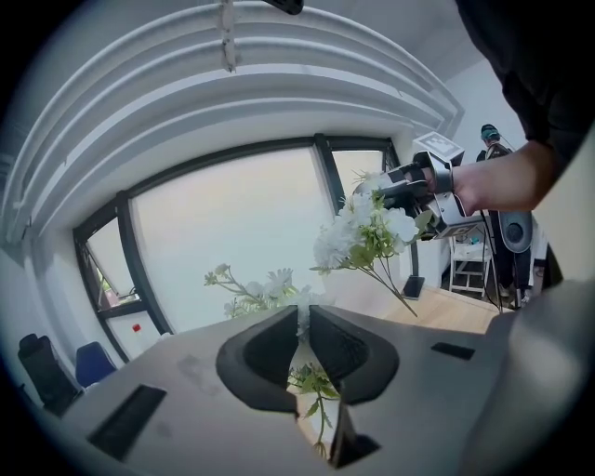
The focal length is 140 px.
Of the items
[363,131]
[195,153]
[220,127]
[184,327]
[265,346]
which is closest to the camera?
[265,346]

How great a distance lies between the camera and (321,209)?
1094 mm

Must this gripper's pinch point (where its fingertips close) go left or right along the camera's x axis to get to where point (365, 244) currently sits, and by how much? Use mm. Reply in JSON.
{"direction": "right", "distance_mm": 79}

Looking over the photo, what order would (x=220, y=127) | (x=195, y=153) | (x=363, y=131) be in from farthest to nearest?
(x=363, y=131) > (x=195, y=153) > (x=220, y=127)

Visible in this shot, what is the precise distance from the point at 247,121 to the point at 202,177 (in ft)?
1.66

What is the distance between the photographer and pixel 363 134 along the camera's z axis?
105.0 centimetres

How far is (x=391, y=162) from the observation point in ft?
4.05

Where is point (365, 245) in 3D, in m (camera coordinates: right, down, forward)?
(0.087, 0.010, 0.174)

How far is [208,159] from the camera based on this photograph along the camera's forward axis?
784mm

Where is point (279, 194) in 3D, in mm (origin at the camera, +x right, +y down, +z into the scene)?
(-147, -318, 999)

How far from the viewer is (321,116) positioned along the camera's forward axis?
2.416 feet

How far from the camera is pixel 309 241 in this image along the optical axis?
1.08m

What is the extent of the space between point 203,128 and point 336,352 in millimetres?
957

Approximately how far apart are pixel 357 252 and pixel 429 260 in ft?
5.59

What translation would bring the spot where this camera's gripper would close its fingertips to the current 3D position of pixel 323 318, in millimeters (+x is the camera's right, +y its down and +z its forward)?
(8, -2, -28)

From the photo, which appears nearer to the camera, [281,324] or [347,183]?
[281,324]

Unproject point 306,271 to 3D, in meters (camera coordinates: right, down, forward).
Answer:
(0.054, 0.259, 1.079)

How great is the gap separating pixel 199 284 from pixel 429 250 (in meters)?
2.15

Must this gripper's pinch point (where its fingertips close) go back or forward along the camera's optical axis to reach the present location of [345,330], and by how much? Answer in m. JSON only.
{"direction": "back", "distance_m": 0.045}

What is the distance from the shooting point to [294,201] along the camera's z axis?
1032 mm

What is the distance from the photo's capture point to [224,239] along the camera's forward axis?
91.2 cm

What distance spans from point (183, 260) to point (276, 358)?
1121 millimetres

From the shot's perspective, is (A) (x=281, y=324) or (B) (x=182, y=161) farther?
(B) (x=182, y=161)

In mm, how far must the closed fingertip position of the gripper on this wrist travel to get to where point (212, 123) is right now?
911

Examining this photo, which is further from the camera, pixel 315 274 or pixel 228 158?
pixel 315 274

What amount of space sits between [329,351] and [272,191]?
102.1 centimetres

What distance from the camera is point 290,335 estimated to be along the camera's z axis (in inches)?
3.51
